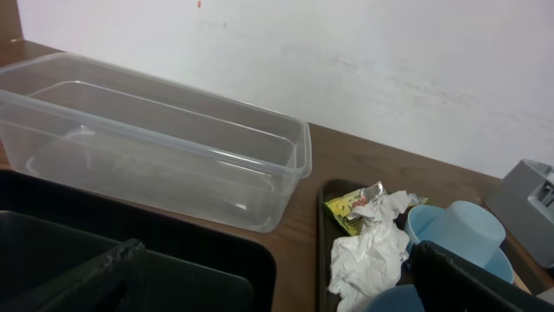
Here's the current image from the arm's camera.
Question: For the fingers to point straight at the black tray @ column 212, row 269, how much horizontal and vertical travel is needed?
Answer: 6.2cm left and 13.9cm down in the gripper frame.

Question: Estimate the distance between the fingertips and the light blue bowl @ column 424, row 212.
Answer: The fingertips are 31.2cm from the light blue bowl @ column 424, row 212.

Question: distance camera the black tray @ column 212, row 269
Answer: Approximately 26.4cm.

